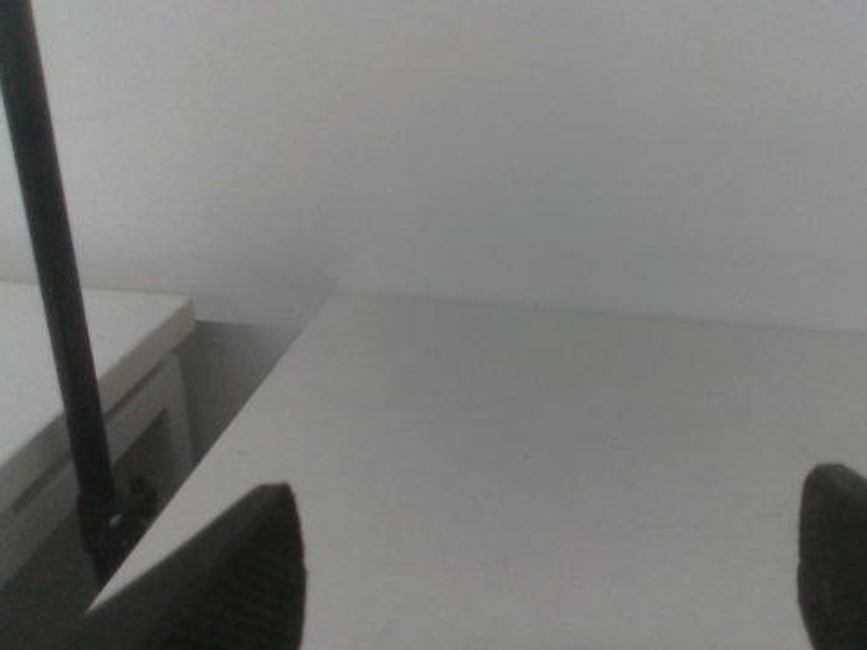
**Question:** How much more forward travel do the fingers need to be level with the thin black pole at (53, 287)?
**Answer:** Roughly 30.6 cm.

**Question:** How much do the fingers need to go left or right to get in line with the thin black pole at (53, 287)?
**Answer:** Probably 25.1 cm to the left.

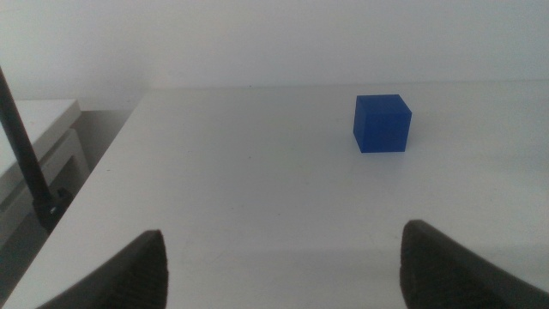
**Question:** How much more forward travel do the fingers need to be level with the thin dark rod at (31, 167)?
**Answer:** Roughly 31.4 cm.

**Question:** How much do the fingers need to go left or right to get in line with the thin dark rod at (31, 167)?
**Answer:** Probably 28.2 cm to the left.

